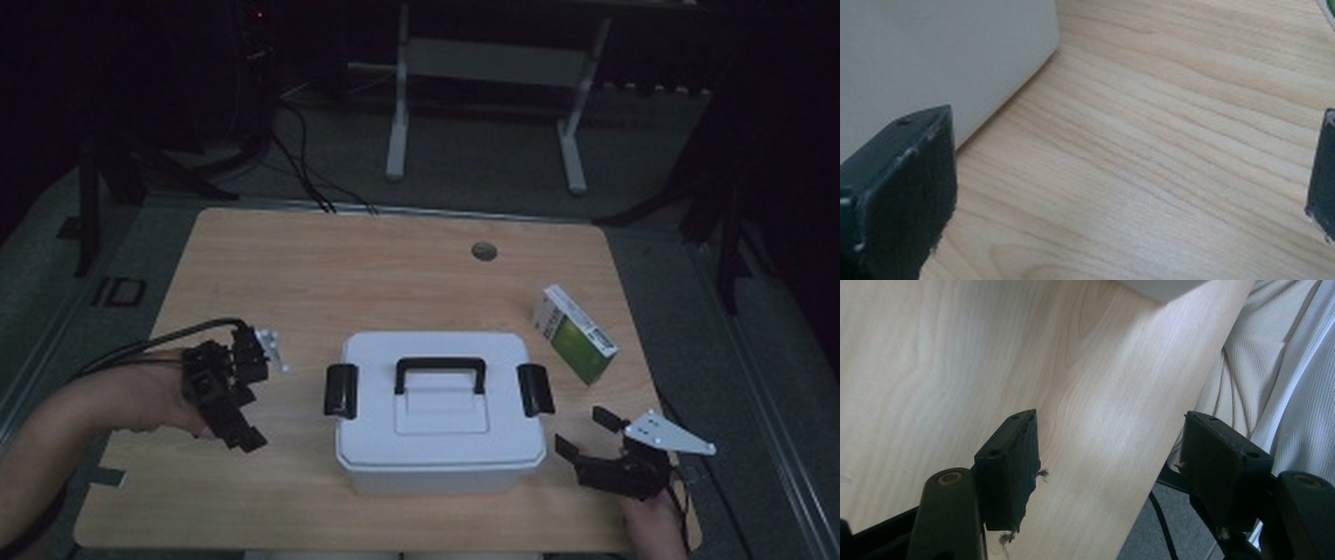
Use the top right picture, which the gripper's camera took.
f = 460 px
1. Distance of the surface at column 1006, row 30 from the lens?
6.9 in
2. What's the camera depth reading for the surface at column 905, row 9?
5.3 in
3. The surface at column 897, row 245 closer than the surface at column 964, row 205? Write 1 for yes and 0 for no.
1
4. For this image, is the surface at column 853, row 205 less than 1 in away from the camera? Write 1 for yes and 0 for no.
0
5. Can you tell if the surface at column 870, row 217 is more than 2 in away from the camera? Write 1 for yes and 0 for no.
1
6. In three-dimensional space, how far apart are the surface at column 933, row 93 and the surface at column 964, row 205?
1.7 in
